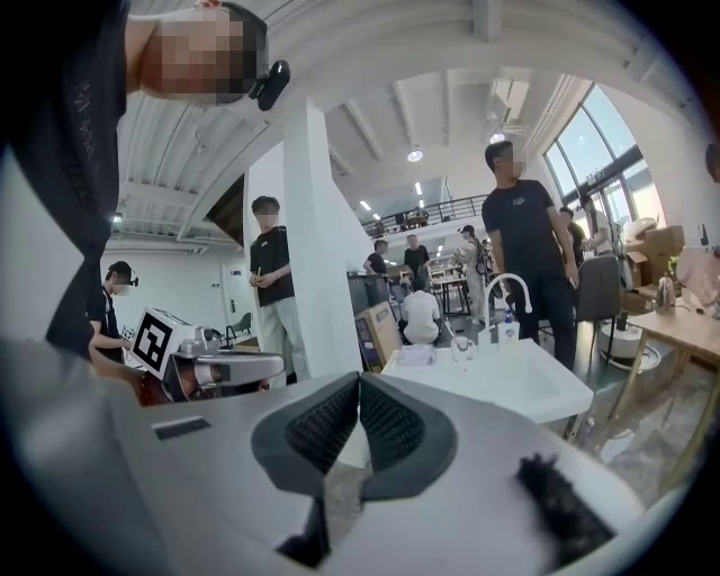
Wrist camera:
The cup @ (461, 349) has a depth from the camera of 2 ft.
Comparing the spot at pixel (284, 246) with the spot at pixel (227, 252), the object at greater depth is the spot at pixel (227, 252).
The estimated depth of the spot at pixel (450, 234) from the camera is 19 ft.
The picture puts the spot at pixel (236, 250) at a depth of 12 ft.
Looking through the camera, the spot at pixel (487, 180) is about 16 ft away.
The spot at pixel (398, 159) and the cup @ (461, 349) are 23 ft apart.
